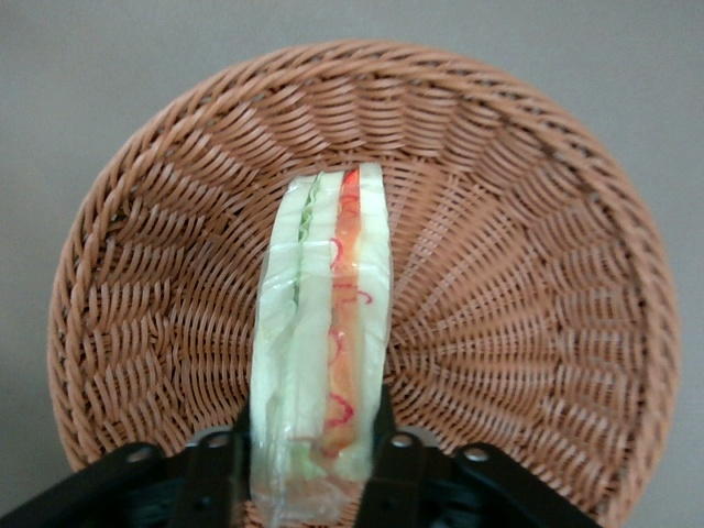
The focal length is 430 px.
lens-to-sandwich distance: 142 millimetres
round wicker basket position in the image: column 528, row 275
